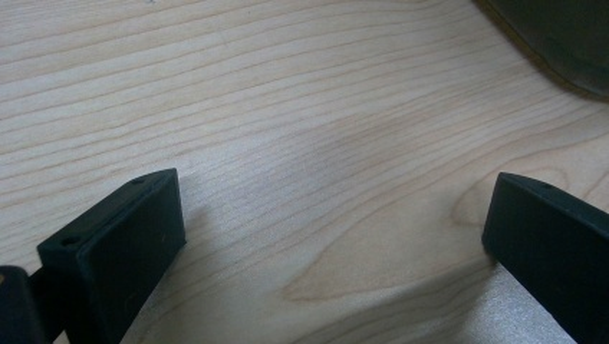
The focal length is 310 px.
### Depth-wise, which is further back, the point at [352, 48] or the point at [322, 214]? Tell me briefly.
The point at [352, 48] is farther.

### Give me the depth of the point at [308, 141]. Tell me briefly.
4.4 inches or so.

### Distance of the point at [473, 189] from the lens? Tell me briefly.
Roughly 4.2 inches from the viewpoint.

